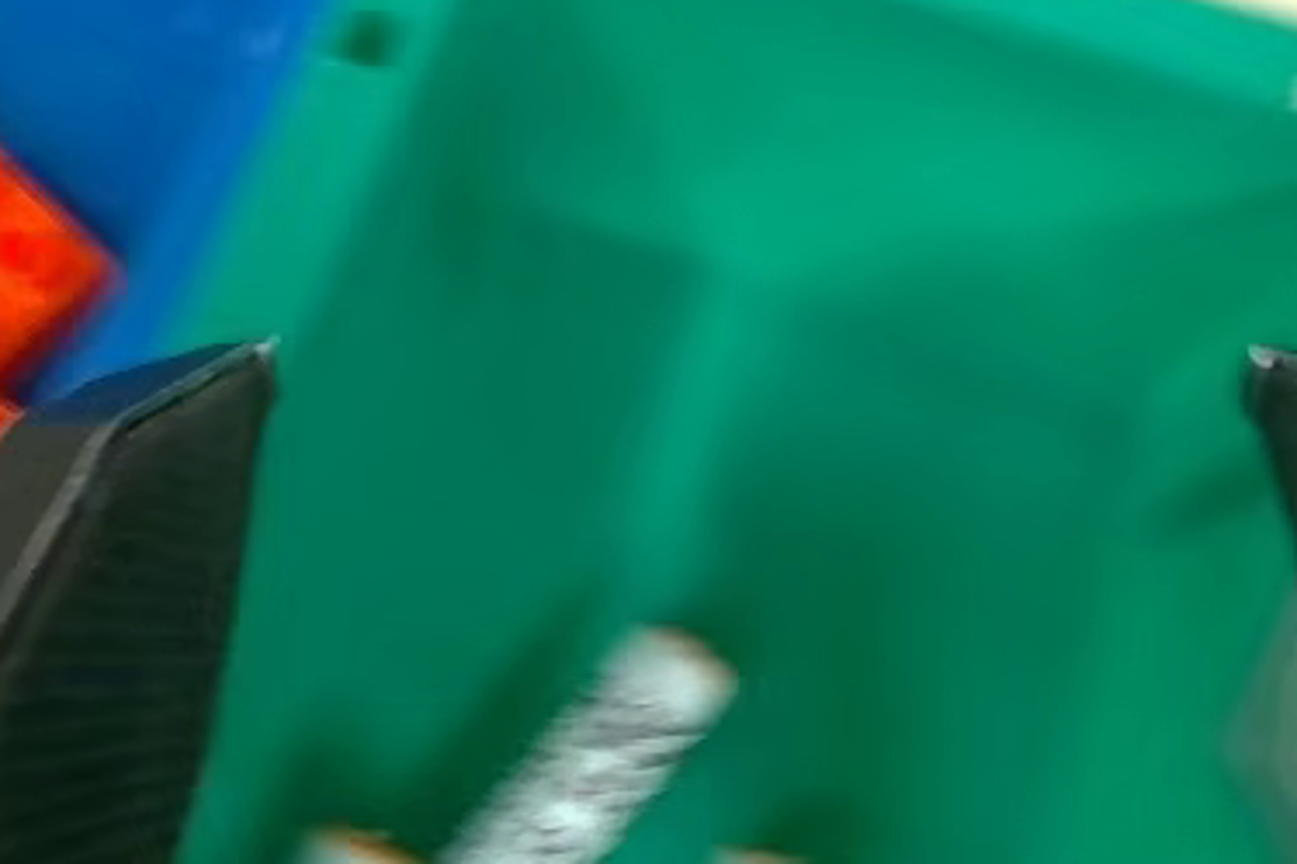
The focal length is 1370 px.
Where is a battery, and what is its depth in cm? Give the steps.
Location: (608, 754)
Opposite edges: (522, 768), (613, 843)
Apparent size = √((613 − 522)² + (843 − 768)²) = 118 px
Physical size ≈ 1.5 cm
Distance = focal length × physical size ÷ apparent size = 1370 × 1.5 ÷ 118 = 17.4 cm
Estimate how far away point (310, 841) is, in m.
0.173
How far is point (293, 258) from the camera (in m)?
0.132
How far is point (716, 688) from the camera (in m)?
0.185
